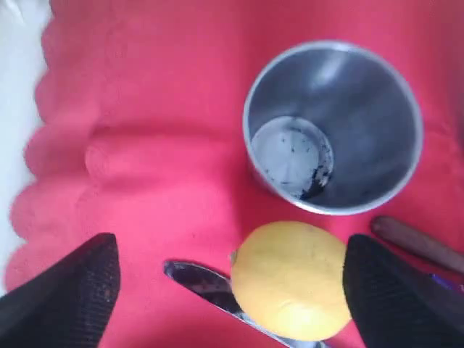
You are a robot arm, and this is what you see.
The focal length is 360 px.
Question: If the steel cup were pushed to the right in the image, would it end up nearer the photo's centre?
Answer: no

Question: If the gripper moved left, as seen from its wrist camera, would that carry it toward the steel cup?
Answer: no

